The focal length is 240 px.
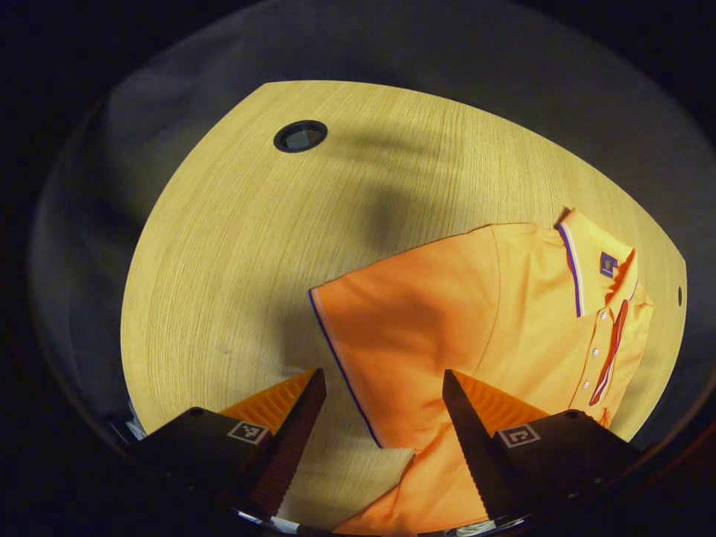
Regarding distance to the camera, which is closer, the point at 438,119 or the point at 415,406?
the point at 415,406

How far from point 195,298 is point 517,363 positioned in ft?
0.953

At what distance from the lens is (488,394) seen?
0.317ft

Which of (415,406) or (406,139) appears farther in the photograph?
(406,139)

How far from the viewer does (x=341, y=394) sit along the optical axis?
0.524 ft

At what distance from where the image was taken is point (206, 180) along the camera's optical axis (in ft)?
0.685

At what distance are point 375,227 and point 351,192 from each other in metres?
0.043

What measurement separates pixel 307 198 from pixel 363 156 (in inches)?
2.78

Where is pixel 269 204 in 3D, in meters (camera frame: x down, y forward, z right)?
(-0.064, 0.196, -0.080)

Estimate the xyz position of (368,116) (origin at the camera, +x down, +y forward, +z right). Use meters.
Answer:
(-0.190, 0.214, 0.006)

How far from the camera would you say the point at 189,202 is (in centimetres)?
20.4

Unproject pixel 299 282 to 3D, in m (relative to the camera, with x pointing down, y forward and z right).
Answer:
(0.012, 0.181, -0.046)

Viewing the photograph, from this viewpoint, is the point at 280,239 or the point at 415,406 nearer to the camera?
the point at 415,406

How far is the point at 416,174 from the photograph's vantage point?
0.196m

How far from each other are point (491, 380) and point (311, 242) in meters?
0.194

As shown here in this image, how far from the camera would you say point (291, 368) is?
165mm

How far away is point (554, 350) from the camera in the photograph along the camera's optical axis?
150 mm

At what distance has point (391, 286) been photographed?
17.2 cm

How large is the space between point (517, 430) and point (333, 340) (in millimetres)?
136

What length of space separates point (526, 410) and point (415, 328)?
103 mm

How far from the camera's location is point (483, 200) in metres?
0.189
